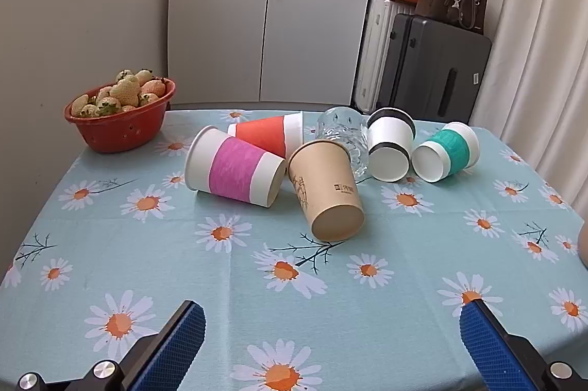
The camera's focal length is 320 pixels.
<question>Suppose the teal-banded cup at (451, 148) got nudged directly away from the tan cup at (320, 172). Would it move to the left or right in the image?</question>
<answer>right</answer>
<question>A bar sliding in from the left side of the image would reach which one last, the teal-banded cup at (451, 148) or the tan cup at (320, 172)?</question>
<answer>the teal-banded cup</answer>
